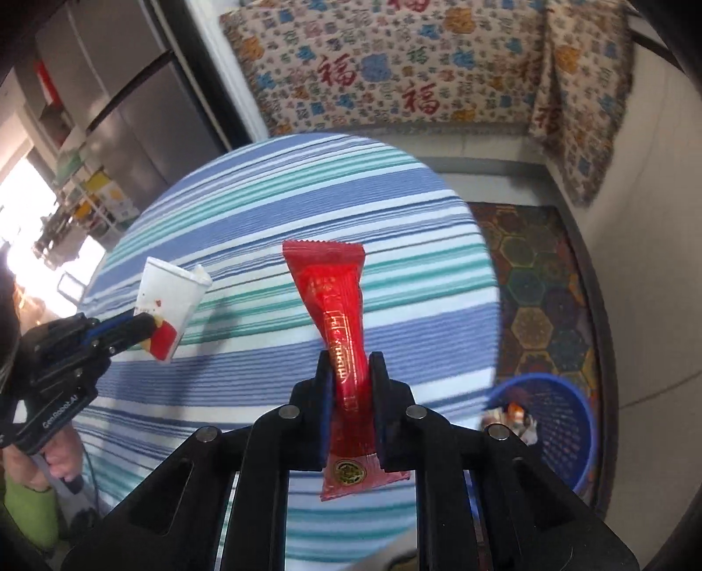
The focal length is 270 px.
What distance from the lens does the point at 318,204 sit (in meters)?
0.30

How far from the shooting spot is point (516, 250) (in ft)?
2.41

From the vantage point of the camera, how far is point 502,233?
77.8cm

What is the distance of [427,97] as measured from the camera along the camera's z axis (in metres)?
0.67

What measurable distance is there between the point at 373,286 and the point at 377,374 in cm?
12.7

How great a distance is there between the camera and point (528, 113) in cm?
61.2

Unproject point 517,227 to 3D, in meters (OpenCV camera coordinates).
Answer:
(0.579, -0.216, 0.780)

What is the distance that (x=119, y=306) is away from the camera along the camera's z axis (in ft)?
0.93

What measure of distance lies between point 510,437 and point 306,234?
251mm

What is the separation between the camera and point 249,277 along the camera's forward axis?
0.836 ft

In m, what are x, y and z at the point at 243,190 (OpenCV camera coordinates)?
(-0.151, -0.145, 0.352)

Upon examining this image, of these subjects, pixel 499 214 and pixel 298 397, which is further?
pixel 499 214

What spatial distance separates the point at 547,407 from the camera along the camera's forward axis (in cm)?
37.9

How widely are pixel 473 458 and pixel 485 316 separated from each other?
145mm

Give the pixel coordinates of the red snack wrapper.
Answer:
[340, 338]

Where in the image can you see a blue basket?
(566, 421)

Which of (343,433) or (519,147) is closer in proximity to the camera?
(343,433)

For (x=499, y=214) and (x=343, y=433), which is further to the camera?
(x=499, y=214)

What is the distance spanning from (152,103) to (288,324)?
1.16 m
